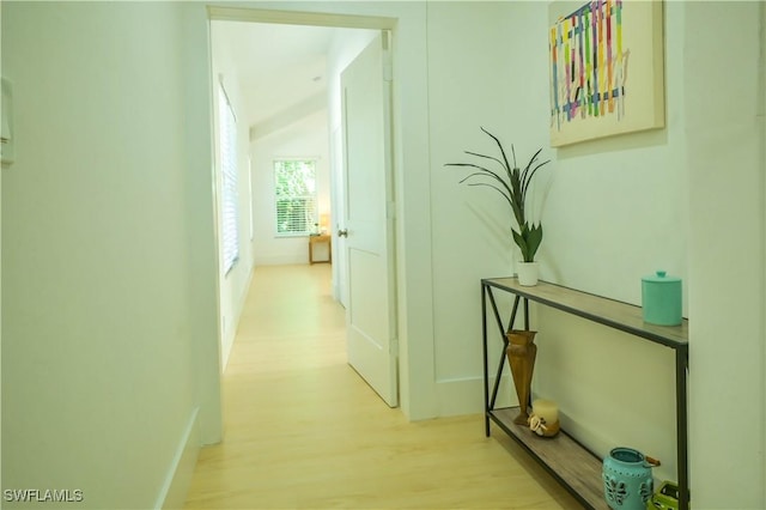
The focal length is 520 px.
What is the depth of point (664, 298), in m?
1.502
